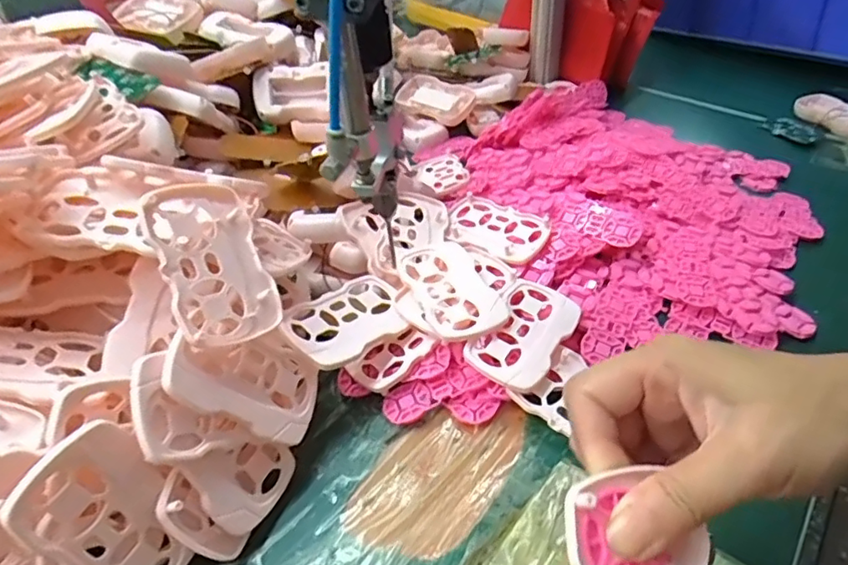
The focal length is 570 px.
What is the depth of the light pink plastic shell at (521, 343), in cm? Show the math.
Edge pixels: (551, 288), (492, 380)
Actual size ~ 7.4 cm
Size in the image = sqrt((551 - 492)**2 + (380 - 288)**2) = 109 px
Distance = focal length * actual size / size in the image = 570 * 7.4 / 109 = 38.7 cm
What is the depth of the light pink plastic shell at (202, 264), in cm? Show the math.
Edge pixels: (181, 183), (238, 344)
Actual size ~ 9.1 cm
Size in the image = sqrt((238 - 181)**2 + (344 - 183)**2) = 171 px
Distance = focal length * actual size / size in the image = 570 * 9.1 / 171 = 30.3 cm
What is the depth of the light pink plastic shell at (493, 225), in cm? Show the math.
Edge pixels: (449, 211), (546, 244)
Actual size ~ 8.2 cm
Size in the image = sqrt((546 - 449)**2 + (244 - 211)**2) = 102 px
Distance = focal length * actual size / size in the image = 570 * 8.2 / 102 = 45.8 cm
